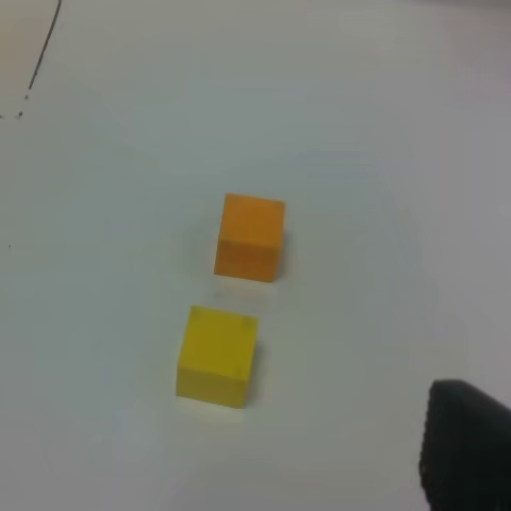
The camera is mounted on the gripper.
Operator: What's the distance from my viewpoint to the yellow cube at (218, 346) in centimeters? Digits only.
Robot: 36.6
Operator: How far left or right should I steer the arm to line up with the orange cube at (251, 229) in centimeters? Digits only. Count right as positive.
Robot: 5.8
Operator: Camera distance of the orange cube at (251, 229) in centimeters? Digits only.
Robot: 41.9
Operator: Is the yellow cube at (218, 346) leftward or rightward of the gripper?
Robot: right
